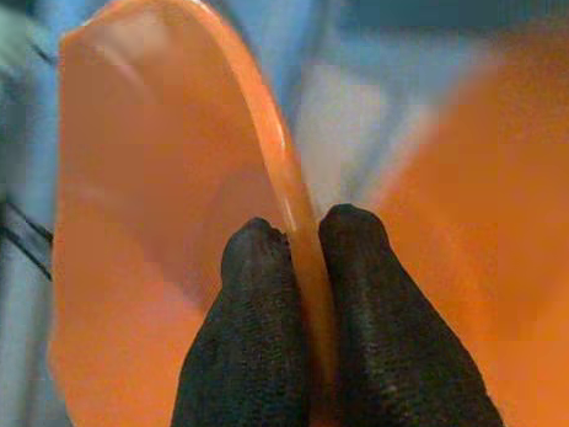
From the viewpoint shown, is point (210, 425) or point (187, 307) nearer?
point (210, 425)

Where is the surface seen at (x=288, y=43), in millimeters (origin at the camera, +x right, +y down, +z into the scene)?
(3, -160, 469)

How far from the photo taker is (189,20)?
0.357 ft

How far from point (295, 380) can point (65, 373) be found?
18.7cm

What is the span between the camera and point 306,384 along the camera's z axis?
0.062 meters

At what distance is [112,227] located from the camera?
208 mm

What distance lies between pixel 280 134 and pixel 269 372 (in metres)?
0.041

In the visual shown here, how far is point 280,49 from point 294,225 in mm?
421

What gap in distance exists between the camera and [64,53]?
15.7cm

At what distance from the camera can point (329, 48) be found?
44.2 cm

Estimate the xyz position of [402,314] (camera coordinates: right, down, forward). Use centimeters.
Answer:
(1.5, 1.3, 6.6)

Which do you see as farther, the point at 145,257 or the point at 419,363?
the point at 145,257

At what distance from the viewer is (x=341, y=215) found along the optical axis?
3.37 inches

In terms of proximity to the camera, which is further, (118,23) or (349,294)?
(118,23)

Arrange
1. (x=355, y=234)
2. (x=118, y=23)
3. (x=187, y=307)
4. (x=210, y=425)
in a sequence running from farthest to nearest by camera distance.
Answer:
(x=187, y=307) → (x=118, y=23) → (x=355, y=234) → (x=210, y=425)

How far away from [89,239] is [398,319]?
0.577 ft

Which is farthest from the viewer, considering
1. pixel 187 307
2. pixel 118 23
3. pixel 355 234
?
pixel 187 307

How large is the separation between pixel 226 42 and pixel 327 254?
0.045m

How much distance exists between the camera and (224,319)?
68 millimetres

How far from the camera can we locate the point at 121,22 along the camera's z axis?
5.38 inches

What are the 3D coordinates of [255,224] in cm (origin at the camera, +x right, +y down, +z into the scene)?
(-0.5, 0.2, 8.5)

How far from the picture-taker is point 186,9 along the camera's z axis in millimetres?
106
